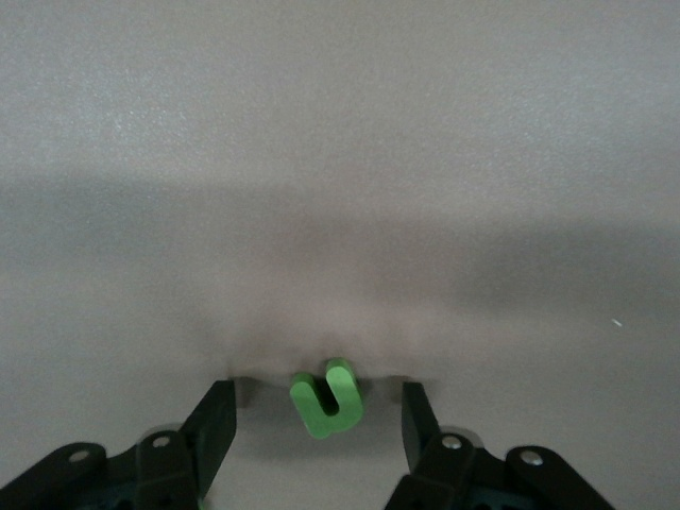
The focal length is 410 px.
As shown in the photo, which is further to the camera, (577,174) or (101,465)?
(577,174)

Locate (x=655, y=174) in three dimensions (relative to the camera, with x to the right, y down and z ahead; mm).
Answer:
(109, -30, 142)

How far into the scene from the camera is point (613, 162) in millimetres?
141

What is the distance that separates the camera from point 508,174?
5.60 inches

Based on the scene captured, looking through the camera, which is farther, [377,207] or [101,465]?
[377,207]

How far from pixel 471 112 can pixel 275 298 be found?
0.307ft

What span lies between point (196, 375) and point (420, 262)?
0.09m

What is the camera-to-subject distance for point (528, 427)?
15.9cm

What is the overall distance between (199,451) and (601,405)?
14.7cm

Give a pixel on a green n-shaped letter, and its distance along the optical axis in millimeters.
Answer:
(326, 398), 155 millimeters

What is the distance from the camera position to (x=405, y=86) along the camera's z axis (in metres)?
0.14

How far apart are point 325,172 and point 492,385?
10.1 centimetres

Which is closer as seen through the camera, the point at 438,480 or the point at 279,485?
the point at 438,480

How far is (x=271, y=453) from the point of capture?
161 millimetres

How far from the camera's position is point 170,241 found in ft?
0.48

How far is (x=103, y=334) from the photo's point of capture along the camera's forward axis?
0.497 ft

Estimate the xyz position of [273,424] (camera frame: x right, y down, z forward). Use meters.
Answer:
(-0.027, 0.064, 0.158)

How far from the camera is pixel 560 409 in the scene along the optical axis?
15.8 centimetres
